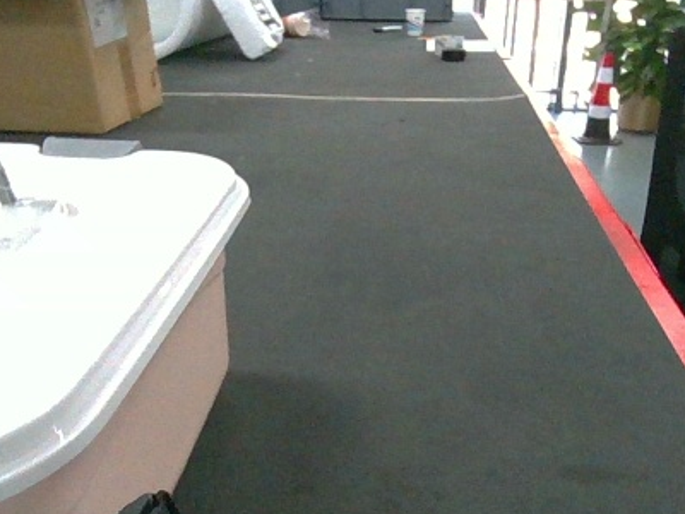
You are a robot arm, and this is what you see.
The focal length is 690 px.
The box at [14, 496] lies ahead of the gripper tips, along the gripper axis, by 87 mm.
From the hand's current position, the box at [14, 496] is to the left.
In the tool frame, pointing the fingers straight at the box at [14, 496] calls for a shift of 127 mm to the left and 76 mm down.
